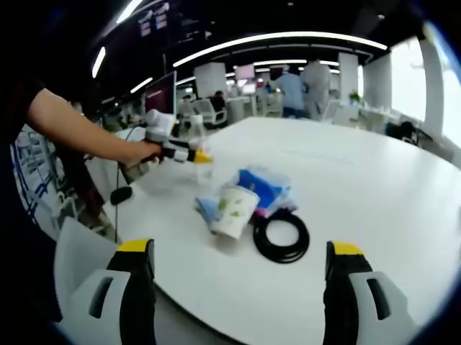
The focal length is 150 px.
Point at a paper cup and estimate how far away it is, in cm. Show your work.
Location: (239, 201)
Endpoints: (227, 234), (243, 188)
Span in pixels = sqrt((243 - 227)^2 + (234 - 188)^2) = 49 px
Physical span ≈ 8.1 cm
Distance = focal length * physical span / span in pixels = 150 * 8.1 / 49 = 24.8 cm
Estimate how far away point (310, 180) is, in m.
0.390
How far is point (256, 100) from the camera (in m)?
3.822
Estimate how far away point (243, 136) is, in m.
0.778
